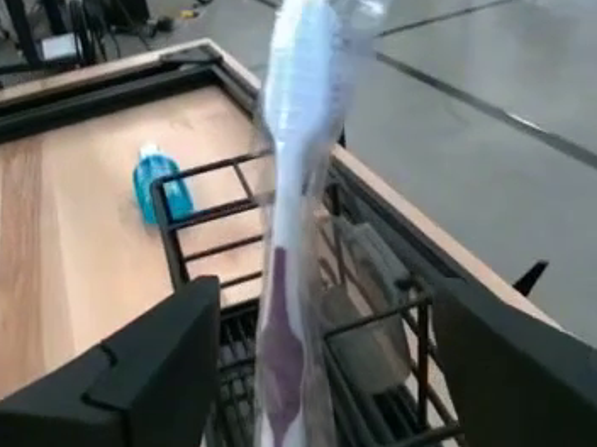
> How far ahead of the fingertips is the plastic-wrapped toothbrush at pixel x=292, y=204, measured along the gripper's pointing direction? Report lengths in centimeters. Answer in a sentence.
It's 1.5 cm.
> how far left-right is the plastic-wrapped toothbrush at pixel x=292, y=204 relative to the hand
Report lengths in centimeters. Tell me briefly.
About 0.7 cm to the left.
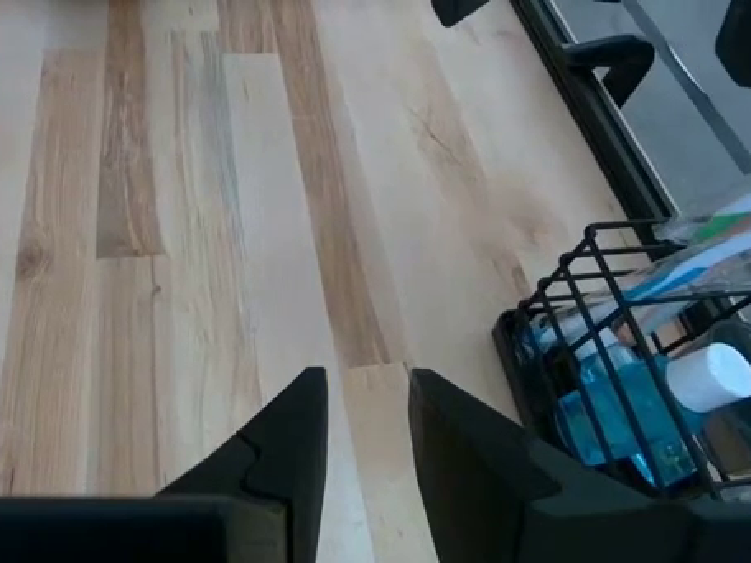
> How far ahead of the fingertips is the teal tube at pixel x=610, y=400, measured along the gripper's pointing direction? Report lengths in centimeters. Answer in a sentence.
It's 11.1 cm.
> how far left-right is the teal tube at pixel x=610, y=400 relative to the hand
Report lengths in centimeters. Tell me briefly.
About 12.0 cm to the right.
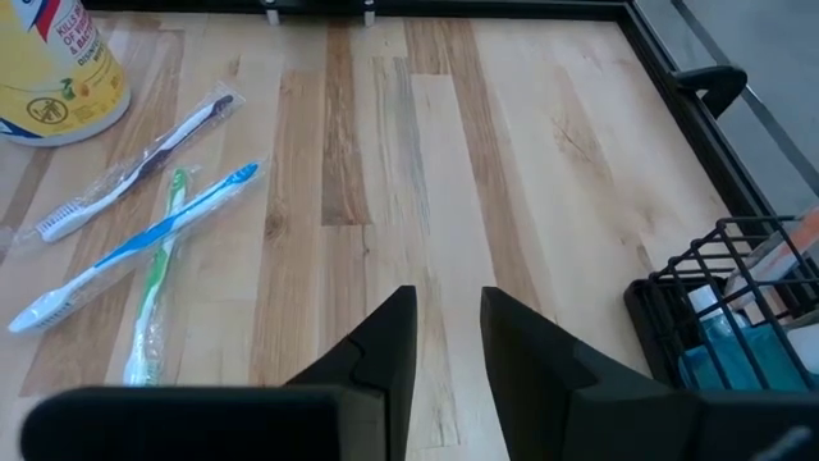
> How far ahead of the fingertips is the yellow-labelled white paper cup at pixel x=54, y=71, measured along the gripper's pointing direction? Report lengths in centimeters. Answer in a sentence.
It's 23.1 cm.
> how far left-right is the yellow-labelled white paper cup at pixel x=54, y=71 relative to the hand
Report lengths in centimeters. Tell me briefly.
About 27.4 cm to the left.
